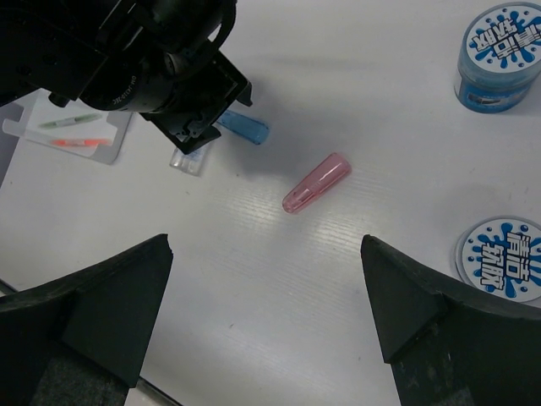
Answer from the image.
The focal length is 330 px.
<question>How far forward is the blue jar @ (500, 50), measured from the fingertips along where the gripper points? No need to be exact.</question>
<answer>approx. 0.18 meters</answer>
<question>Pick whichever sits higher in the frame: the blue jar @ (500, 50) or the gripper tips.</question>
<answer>the blue jar @ (500, 50)</answer>
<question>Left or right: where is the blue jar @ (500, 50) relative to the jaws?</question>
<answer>right</answer>
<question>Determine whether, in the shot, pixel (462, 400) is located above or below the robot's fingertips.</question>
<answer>below</answer>
